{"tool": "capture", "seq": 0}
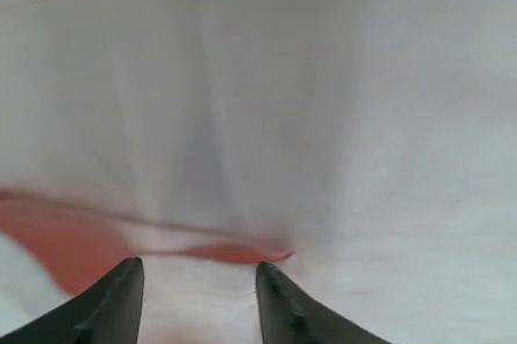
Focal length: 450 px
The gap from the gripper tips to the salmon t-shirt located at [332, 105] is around 2.6 inches.
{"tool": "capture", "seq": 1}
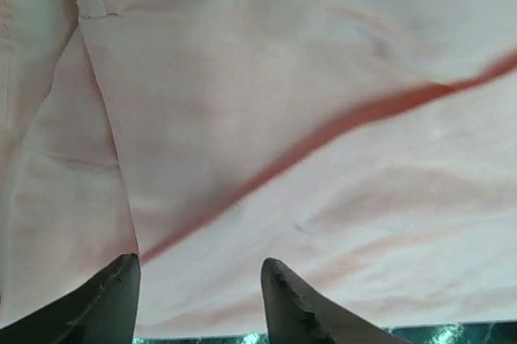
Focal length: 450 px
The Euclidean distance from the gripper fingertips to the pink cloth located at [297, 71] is 3.0 inches.
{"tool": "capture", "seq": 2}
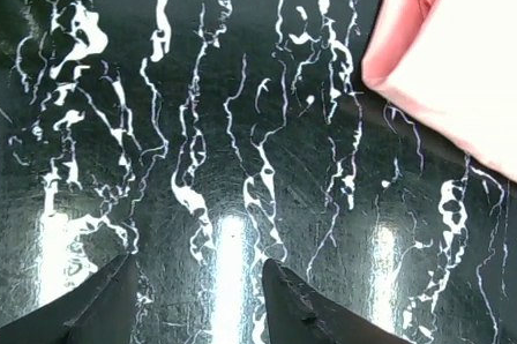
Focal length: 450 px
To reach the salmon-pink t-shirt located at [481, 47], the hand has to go right.
